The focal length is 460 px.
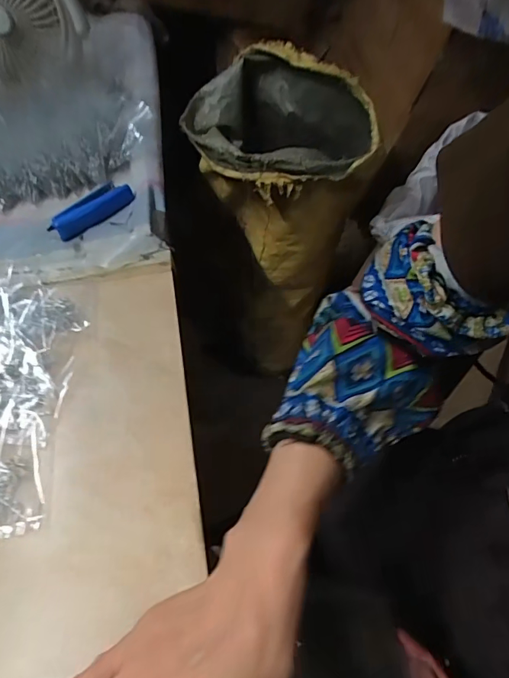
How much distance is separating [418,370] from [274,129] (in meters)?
0.713

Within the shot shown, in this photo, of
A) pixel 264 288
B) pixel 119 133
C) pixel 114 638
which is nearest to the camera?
pixel 114 638

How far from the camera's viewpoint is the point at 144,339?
427 mm

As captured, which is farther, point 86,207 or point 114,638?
point 86,207

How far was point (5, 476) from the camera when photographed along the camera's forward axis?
333mm

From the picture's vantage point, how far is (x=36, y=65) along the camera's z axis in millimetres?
666

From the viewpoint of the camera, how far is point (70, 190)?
580 millimetres

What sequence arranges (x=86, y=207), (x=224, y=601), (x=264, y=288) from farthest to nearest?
1. (x=264, y=288)
2. (x=86, y=207)
3. (x=224, y=601)

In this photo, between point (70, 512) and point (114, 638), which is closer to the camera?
point (114, 638)

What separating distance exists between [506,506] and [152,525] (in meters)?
0.282

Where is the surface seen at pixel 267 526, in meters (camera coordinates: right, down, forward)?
(0.007, 0.103, 0.255)

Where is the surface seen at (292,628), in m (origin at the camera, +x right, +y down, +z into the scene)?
(0.019, 0.146, 0.234)

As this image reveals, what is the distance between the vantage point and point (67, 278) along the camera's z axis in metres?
0.476

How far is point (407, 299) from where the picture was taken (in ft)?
1.046

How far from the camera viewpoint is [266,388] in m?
1.290

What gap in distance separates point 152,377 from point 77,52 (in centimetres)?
57.8

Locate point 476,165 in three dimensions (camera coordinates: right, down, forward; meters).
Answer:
(0.129, -0.101, 0.270)

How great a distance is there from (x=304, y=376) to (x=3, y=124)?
53.3 centimetres

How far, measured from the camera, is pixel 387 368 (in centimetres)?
30.9

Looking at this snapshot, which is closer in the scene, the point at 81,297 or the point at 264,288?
the point at 81,297

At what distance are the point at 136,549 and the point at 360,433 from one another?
16.4 cm

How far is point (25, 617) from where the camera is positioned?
0.277m

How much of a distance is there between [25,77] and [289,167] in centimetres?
40.3
